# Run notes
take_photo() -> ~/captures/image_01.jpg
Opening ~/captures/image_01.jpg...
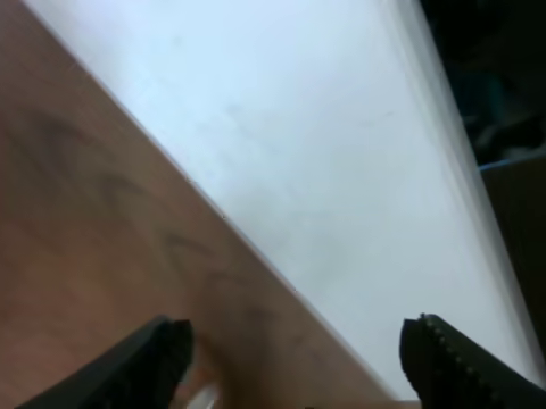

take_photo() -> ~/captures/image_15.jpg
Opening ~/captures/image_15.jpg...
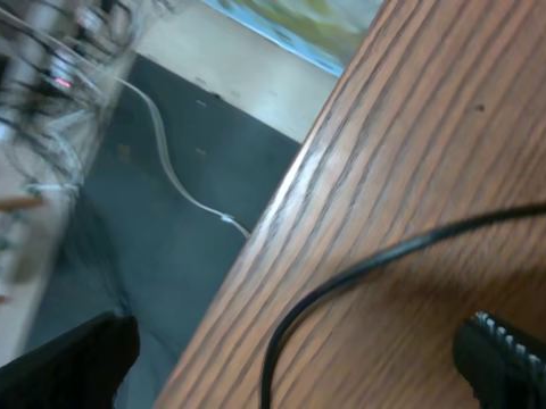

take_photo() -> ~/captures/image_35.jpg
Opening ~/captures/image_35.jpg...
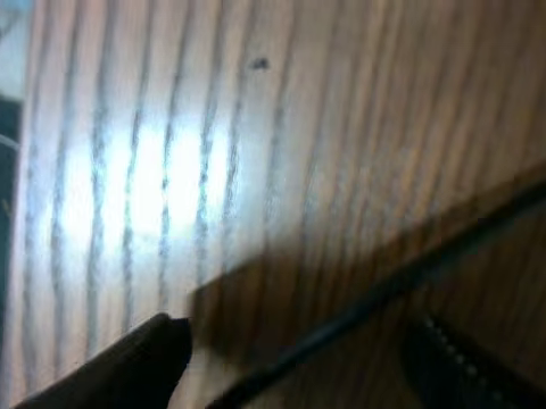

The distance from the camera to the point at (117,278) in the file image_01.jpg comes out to four hundred forty-five millimetres.
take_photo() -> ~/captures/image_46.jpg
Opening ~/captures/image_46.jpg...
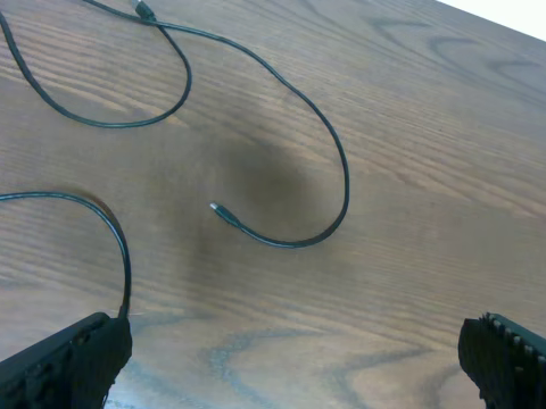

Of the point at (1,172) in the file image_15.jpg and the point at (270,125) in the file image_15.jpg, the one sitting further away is the point at (1,172) in the file image_15.jpg.
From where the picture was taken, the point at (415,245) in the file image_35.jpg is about ninety-two millimetres away.
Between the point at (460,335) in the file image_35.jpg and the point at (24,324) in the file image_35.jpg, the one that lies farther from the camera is the point at (24,324) in the file image_35.jpg.
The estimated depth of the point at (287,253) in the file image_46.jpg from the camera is three hundred sixty-six millimetres.
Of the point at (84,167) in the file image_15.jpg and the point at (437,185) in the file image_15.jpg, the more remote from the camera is the point at (84,167) in the file image_15.jpg.
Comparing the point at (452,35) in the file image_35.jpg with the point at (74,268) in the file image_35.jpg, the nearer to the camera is the point at (452,35) in the file image_35.jpg.
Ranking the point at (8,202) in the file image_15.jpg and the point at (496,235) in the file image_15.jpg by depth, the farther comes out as the point at (8,202) in the file image_15.jpg.
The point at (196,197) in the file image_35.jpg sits ninety-eight millimetres from the camera.
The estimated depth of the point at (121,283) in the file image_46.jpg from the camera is three hundred twenty-six millimetres.
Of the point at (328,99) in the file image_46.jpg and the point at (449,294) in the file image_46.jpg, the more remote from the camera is the point at (328,99) in the file image_46.jpg.
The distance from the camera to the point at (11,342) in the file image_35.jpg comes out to one hundred fifteen millimetres.
